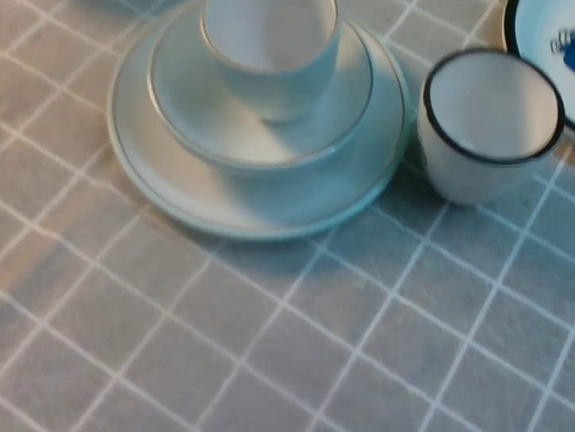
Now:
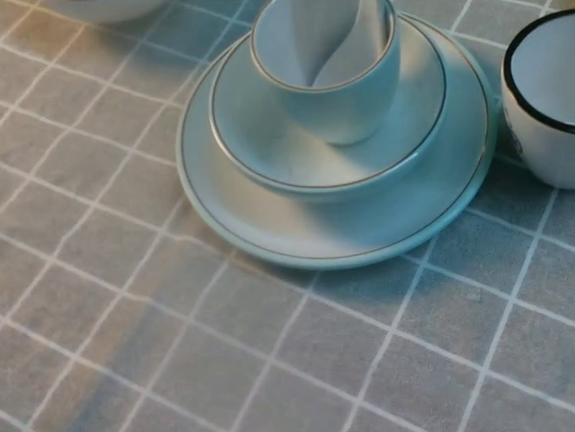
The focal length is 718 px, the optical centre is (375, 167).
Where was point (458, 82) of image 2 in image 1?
[383, 88]
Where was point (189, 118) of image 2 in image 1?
[126, 69]
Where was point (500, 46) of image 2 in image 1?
[425, 62]
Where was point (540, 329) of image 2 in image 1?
[411, 322]
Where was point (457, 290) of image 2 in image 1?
[347, 277]
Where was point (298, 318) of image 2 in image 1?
[199, 278]
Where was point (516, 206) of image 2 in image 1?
[412, 211]
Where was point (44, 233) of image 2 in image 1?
out of view
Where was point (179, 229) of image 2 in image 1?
[98, 174]
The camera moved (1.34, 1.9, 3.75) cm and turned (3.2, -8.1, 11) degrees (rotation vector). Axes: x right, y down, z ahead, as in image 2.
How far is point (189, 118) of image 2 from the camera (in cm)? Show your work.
Same point in image 1: (126, 69)
Lens distortion: small
With the camera's turn undone = (126, 69) rotated by (-3.2, 8.1, -11) degrees = (226, 150)
Parallax in x = 226 − 189 = 37 px
Pixels from centre = 226 − 375 = -149 px
Depth = (focal length × move right − pixels from centre × move ahead) ÷ parallax = (718 × 1.34 − (-149) × 3.75) ÷ 37 = (962.12 − (-558.75)) ÷ 37 = 1520.87 ÷ 37 = 41.1 cm
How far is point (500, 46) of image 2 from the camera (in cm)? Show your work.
Same point in image 1: (425, 62)
Lens distortion: small
With the camera's turn undone = (425, 62) rotated by (-3.2, 8.1, -11) degrees = (510, 83)
Parallax in y = 83 − 46 = 37 px
Pixels from centre = 83 − 167 = -84 px
Depth = (focal length × move down − pixels from centre × move ahead) ÷ parallax = (718 × 1.9 − (-84) × 3.75) ÷ 37 = (1364.2 − (-315)) ÷ 37 = 1679.2 ÷ 37 = 45.4 cm
